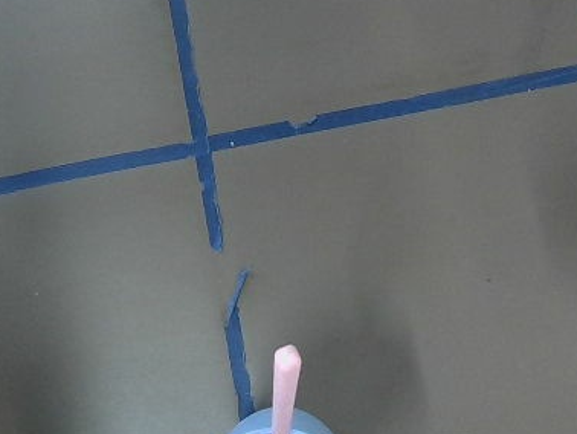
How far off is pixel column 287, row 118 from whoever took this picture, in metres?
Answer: 0.422
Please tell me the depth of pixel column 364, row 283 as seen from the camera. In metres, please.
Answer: 0.416
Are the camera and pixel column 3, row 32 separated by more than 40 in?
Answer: no
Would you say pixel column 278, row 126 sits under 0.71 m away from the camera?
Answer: yes
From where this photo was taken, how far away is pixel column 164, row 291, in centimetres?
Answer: 42.0
